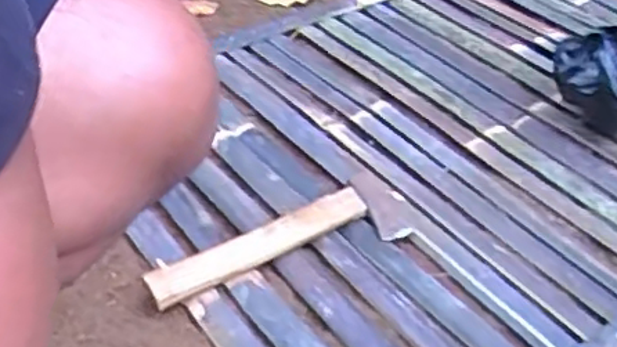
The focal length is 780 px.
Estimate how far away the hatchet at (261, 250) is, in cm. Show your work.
Edge pixels: (143, 280), (399, 199)
True span: about 27.2 cm
Span in pixels = sqrt((399 - 143)^2 + (280 - 199)^2) = 269 px
Distance = focal length * true span / span in pixels = 780 * 27.2 / 269 = 78.9 cm
